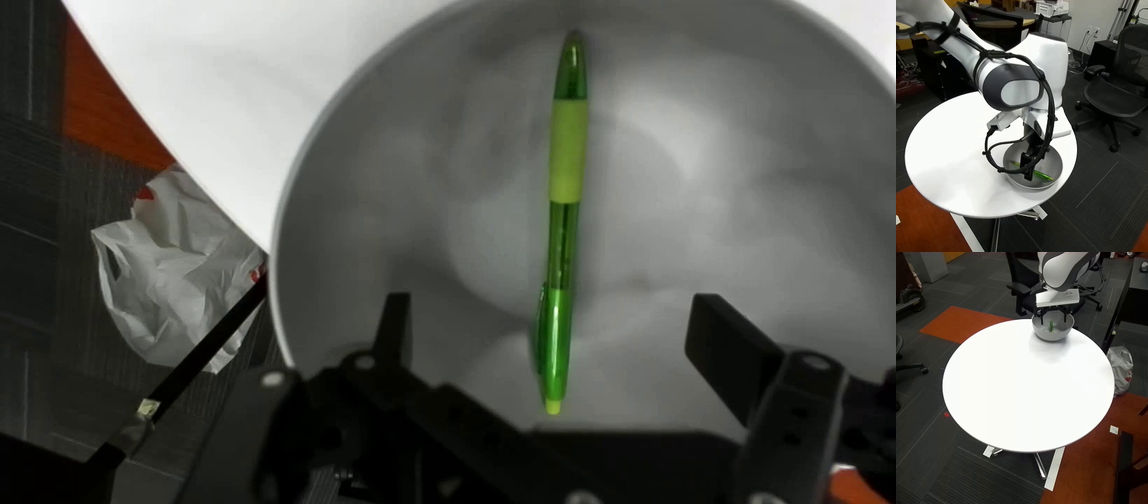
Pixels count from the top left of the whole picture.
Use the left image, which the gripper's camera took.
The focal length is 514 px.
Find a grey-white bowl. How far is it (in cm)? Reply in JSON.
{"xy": [421, 175], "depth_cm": 17.1}
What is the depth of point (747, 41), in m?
0.129
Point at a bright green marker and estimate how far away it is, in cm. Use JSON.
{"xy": [561, 239], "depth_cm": 17.4}
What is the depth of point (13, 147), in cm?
101.9
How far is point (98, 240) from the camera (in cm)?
70.1
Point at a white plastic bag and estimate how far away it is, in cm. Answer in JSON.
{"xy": [182, 273], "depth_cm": 80.0}
